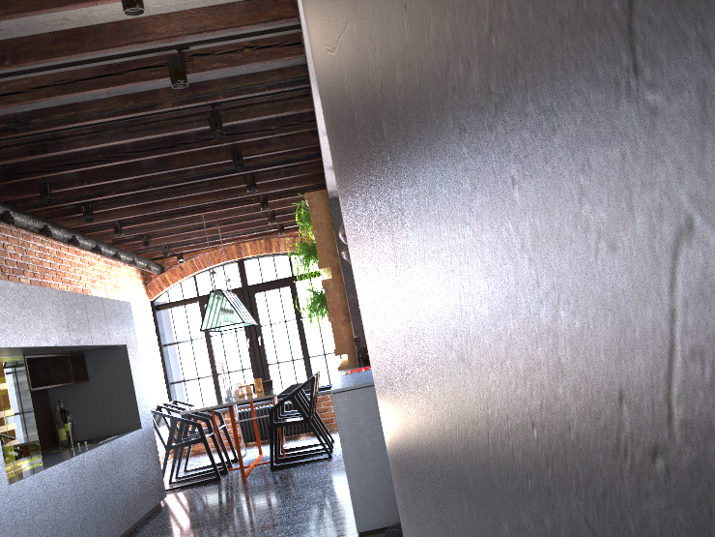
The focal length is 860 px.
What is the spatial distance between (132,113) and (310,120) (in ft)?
4.70

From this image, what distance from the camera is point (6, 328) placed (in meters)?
4.87

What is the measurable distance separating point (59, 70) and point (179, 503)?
415 cm

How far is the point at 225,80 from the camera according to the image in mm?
5061

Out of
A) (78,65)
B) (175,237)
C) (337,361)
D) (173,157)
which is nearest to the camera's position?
(78,65)

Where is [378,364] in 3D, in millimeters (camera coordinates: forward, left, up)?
(1842, -45, -207)

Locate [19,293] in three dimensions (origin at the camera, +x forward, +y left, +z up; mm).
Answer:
(5176, 1988, -152)

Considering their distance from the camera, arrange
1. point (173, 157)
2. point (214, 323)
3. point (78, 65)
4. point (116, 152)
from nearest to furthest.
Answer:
point (78, 65)
point (116, 152)
point (173, 157)
point (214, 323)

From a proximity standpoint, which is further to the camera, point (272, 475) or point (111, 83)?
point (272, 475)

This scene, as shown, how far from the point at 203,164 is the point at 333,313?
209 centimetres

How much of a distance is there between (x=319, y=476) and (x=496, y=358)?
23.8 ft

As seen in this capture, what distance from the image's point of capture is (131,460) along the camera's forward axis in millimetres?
6784

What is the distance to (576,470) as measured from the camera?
20 centimetres

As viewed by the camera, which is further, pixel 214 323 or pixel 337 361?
pixel 337 361

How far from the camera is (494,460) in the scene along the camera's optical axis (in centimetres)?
34

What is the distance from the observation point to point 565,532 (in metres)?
0.23

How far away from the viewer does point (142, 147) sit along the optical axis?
239 inches

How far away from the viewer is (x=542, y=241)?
7.8 inches

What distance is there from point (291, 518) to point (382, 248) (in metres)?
5.17

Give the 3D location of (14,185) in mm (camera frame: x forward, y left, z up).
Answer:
(6561, 2539, 612)

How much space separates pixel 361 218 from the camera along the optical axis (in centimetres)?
124

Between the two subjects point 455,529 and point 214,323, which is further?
point 214,323

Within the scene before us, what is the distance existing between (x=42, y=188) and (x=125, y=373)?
1738 mm
